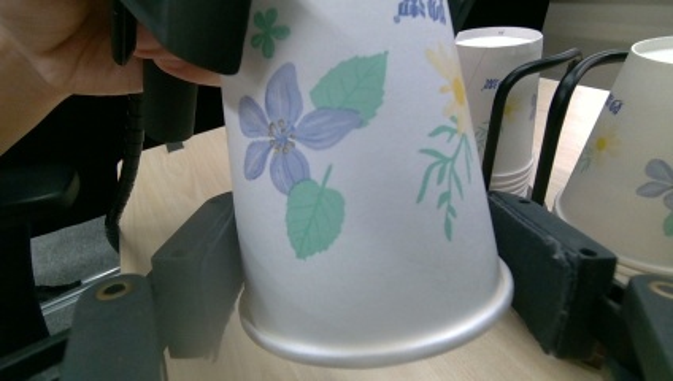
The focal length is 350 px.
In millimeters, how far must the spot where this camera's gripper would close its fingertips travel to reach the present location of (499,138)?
137

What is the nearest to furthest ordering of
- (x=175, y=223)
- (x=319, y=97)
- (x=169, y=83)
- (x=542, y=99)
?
(x=319, y=97) → (x=169, y=83) → (x=175, y=223) → (x=542, y=99)

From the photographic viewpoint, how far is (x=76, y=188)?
1.169ft

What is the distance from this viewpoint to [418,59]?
0.061 meters

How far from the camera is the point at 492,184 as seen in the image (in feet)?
0.727

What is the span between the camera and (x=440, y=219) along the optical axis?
0.063 meters

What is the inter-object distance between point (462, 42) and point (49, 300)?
4.286ft

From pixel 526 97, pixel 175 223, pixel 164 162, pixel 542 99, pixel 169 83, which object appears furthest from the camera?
pixel 542 99

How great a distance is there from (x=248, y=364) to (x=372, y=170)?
17.8 cm

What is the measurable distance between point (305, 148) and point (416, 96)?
0.072 feet

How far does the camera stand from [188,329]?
65 millimetres

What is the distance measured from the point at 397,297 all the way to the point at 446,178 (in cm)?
2.4

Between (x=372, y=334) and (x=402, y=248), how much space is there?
0.017m

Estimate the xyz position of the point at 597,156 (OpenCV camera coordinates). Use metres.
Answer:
(0.115, -0.015, 0.150)

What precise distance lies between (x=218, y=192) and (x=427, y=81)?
12.60 inches

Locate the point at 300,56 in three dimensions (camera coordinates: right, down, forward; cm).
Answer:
(-0.6, -2.3, 6.0)

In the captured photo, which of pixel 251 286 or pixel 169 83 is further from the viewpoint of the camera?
pixel 169 83

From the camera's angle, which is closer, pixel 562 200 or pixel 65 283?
pixel 562 200

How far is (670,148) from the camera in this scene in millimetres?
125

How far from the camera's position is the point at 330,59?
0.195 ft

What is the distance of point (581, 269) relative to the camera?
0.204 feet

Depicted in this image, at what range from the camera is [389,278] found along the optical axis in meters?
0.062

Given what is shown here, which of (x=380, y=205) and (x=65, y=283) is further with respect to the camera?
(x=65, y=283)

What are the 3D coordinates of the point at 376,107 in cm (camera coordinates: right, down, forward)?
(0.7, -1.4, 6.0)

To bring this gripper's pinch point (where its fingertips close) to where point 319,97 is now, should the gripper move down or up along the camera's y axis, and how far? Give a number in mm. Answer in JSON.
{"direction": "up", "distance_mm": 23}

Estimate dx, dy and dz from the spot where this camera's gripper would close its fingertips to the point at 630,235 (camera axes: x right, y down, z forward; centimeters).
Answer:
(11.6, 1.3, 3.2)

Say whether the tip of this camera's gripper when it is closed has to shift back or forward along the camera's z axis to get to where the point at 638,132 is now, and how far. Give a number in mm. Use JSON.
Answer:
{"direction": "forward", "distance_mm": 20}
